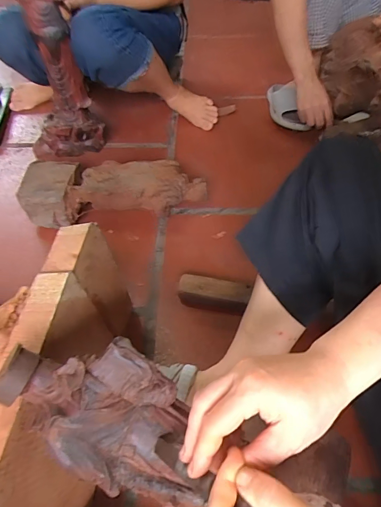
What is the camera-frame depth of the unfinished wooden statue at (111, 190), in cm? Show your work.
Edges: (16, 195), (206, 193)
True size across the line of sight ≈ 41.1 cm
Apparent size = sqrt((206 - 16)^2 + (195 - 193)^2) = 190 px
Focal length ≈ 350 px
Distance from the camera = focal length * true size / apparent size = 350 * 41.1 / 190 = 75.7 cm
